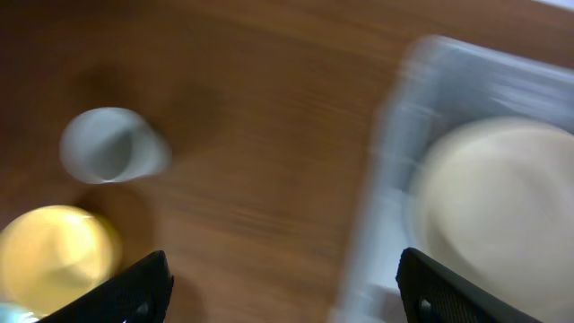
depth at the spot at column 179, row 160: 0.38 meters
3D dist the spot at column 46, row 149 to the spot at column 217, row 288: 0.29 meters
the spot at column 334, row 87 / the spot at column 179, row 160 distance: 0.23 meters
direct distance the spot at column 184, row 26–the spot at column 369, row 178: 0.33 meters
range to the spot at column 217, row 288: 0.37 meters
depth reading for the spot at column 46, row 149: 0.38 meters
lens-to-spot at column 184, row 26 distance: 0.40 meters
